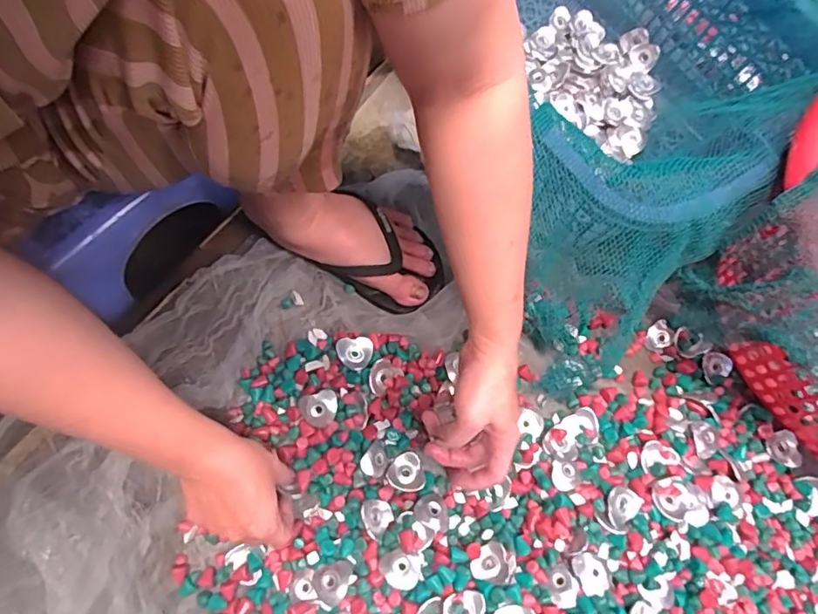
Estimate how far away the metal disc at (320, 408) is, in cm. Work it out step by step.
Edge pixels: (297, 405), (337, 405)
Real size ≈ 3.8 cm
Size in the image = 337 - 297 = 40 px
Focal length ≈ 540 px
Distance from the camera = focal length × real size / size in the image = 540 × 3.8 / 40 = 51.3 cm
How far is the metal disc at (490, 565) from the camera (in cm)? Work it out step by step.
Edge pixels: (470, 564), (516, 564)
Real size ≈ 4.2 cm
Size in the image = 516 - 470 = 46 px
Distance from the camera = focal length × real size / size in the image = 540 × 4.2 / 46 = 49.3 cm
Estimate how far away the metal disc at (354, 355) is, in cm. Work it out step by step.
Edge pixels: (335, 348), (373, 348)
Real size ≈ 3.8 cm
Size in the image = 373 - 335 = 38 px
Distance from the camera = focal length × real size / size in the image = 540 × 3.8 / 38 = 54.0 cm
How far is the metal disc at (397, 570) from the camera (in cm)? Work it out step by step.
Edge pixels: (380, 570), (420, 570)
Real size ≈ 3.6 cm
Size in the image = 420 - 380 = 40 px
Distance from the camera = focal length × real size / size in the image = 540 × 3.6 / 40 = 48.6 cm
